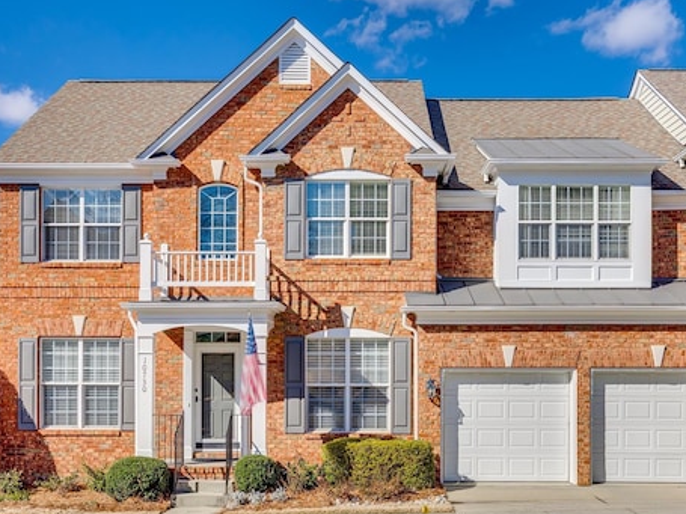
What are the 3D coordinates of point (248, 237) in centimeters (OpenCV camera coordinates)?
(-196, -40, 1553)

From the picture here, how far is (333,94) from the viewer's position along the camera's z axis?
1513 centimetres

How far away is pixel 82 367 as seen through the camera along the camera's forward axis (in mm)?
15657

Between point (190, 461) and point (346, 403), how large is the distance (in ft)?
10.8

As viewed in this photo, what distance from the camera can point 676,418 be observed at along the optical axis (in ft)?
46.7

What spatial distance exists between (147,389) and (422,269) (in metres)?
5.93

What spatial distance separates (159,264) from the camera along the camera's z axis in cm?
1482

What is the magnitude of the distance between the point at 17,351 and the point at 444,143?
10.3 metres

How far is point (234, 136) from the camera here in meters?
15.7

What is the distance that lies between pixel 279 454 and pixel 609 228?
8.15 meters

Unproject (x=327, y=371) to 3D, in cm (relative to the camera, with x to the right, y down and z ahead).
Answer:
(-30, 230, 1497)

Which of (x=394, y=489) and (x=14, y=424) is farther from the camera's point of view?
(x=14, y=424)

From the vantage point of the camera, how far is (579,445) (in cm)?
1409

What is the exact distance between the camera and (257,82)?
52.2 feet

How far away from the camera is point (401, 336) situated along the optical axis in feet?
48.6

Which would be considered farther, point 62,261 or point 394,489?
point 62,261

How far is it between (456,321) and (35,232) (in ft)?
29.1

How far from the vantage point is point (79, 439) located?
1546 cm

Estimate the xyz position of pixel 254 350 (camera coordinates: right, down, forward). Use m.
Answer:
(-1.64, 1.73, 13.84)

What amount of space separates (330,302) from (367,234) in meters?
1.57
